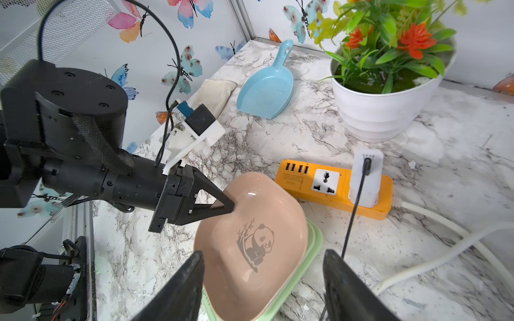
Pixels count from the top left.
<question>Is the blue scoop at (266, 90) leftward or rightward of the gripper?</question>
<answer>right</answer>
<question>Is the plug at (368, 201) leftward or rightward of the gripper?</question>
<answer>right</answer>
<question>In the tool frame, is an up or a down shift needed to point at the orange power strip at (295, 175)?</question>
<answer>down</answer>
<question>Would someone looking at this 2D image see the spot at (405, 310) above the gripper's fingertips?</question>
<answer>no</answer>
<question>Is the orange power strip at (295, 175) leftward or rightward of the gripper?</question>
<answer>right</answer>
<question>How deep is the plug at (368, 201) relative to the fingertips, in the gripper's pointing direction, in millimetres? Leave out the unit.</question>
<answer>110</answer>
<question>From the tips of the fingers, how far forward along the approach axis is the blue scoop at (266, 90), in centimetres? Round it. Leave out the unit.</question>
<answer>41</answer>
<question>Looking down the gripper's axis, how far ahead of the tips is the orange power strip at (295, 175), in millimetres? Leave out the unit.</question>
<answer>182</answer>
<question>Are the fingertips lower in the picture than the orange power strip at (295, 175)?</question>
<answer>yes</answer>
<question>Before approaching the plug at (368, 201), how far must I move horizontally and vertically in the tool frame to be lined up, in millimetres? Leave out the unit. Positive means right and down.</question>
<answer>130, 49</answer>
